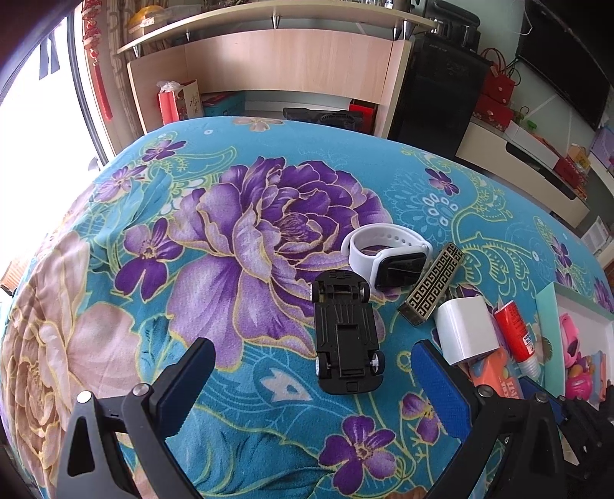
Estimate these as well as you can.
2 centimeters wide hole, the black toy car pass or not
(Y/N)

N

